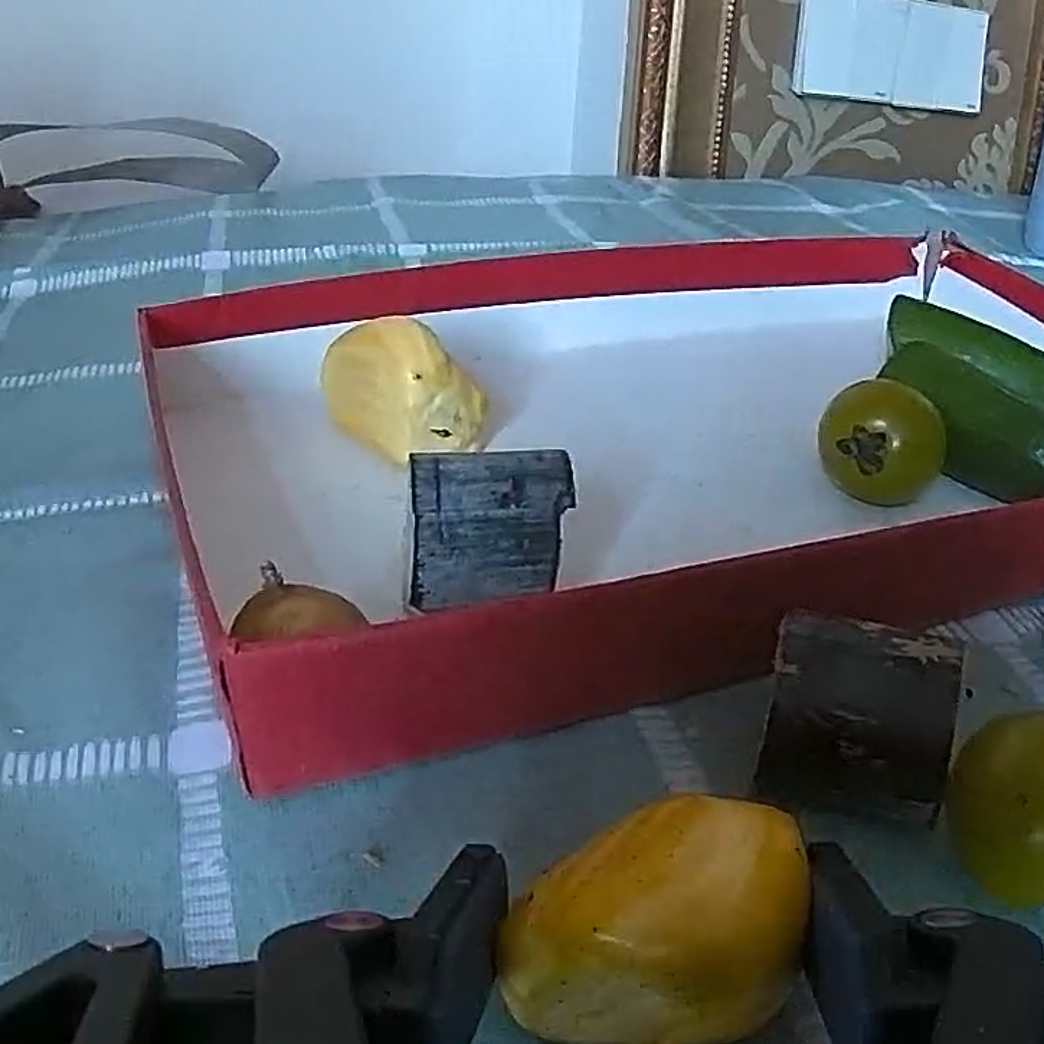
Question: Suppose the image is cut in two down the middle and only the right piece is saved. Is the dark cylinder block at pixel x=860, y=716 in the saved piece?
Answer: Yes.

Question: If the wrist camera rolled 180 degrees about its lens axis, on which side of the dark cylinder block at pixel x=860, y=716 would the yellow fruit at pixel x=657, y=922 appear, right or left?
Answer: Right.

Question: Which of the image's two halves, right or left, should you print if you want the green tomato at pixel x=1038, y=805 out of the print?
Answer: Left.

